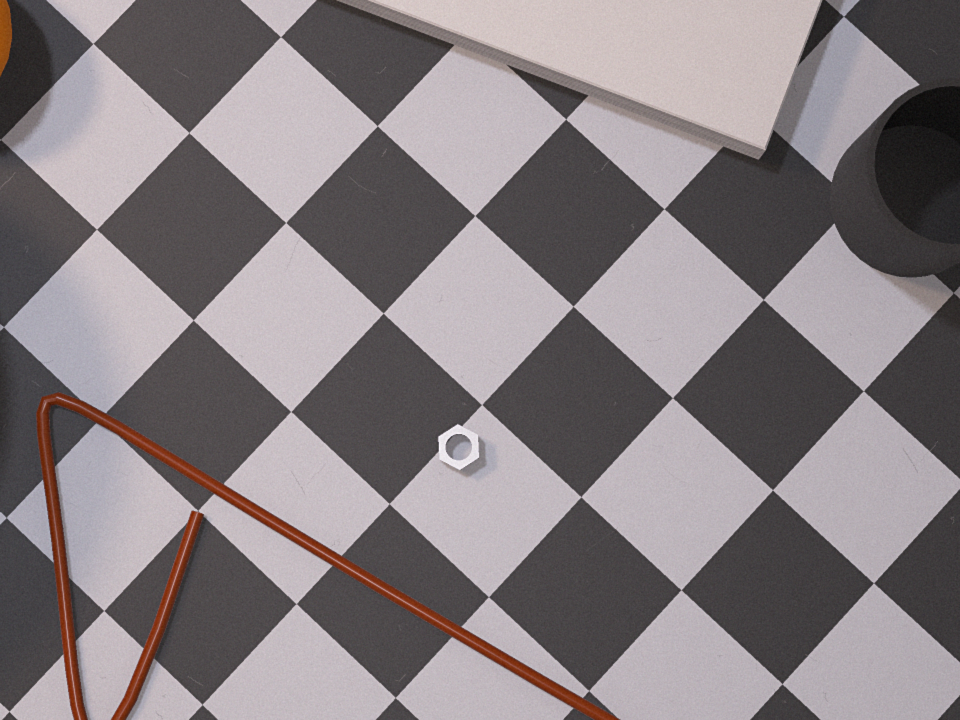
true width of the nut: 0.016 metres.
